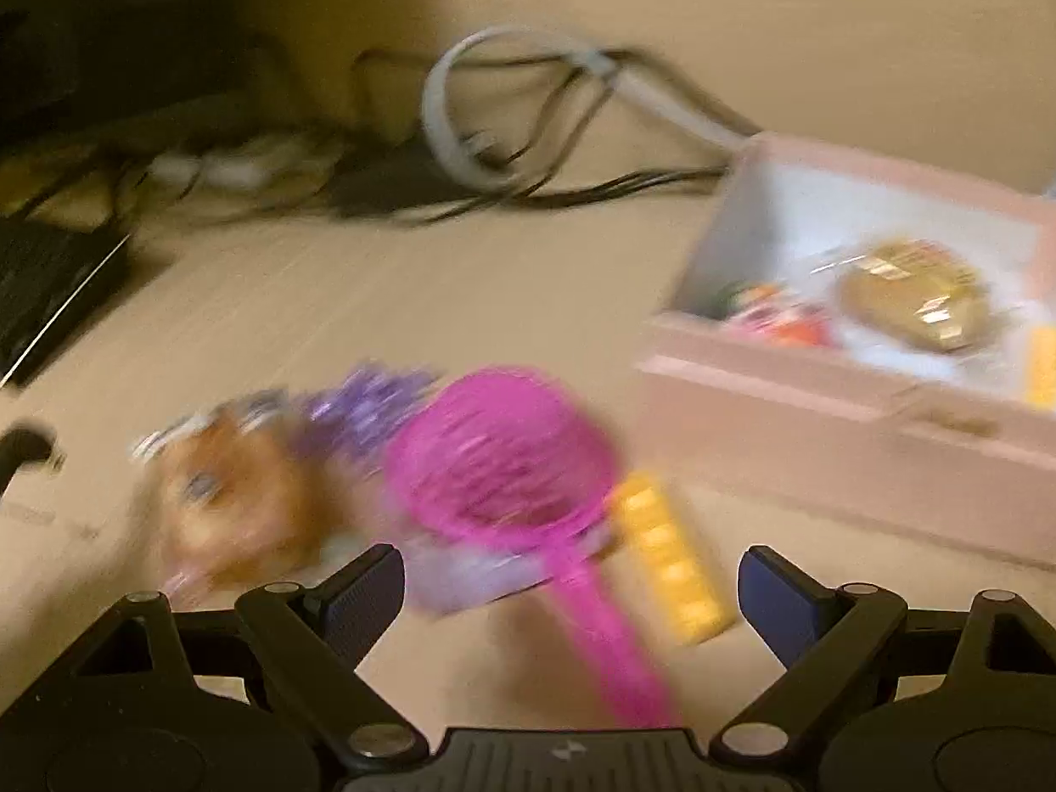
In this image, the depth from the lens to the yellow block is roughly 20 cm.
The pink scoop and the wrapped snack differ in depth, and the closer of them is the pink scoop.
